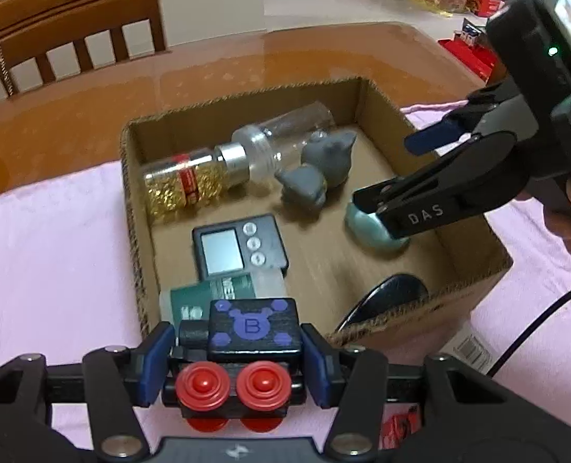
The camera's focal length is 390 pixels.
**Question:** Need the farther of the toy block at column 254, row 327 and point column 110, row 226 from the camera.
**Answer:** Point column 110, row 226.

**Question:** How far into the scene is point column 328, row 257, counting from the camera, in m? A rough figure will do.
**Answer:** The depth is 0.32 m.

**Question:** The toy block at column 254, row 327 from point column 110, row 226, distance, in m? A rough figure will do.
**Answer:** I get 0.26 m.

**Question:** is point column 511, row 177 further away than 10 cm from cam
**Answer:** Yes.

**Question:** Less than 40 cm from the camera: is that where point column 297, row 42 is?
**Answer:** No.

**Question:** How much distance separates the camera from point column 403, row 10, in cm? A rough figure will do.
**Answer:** Point column 403, row 10 sits about 257 cm away.

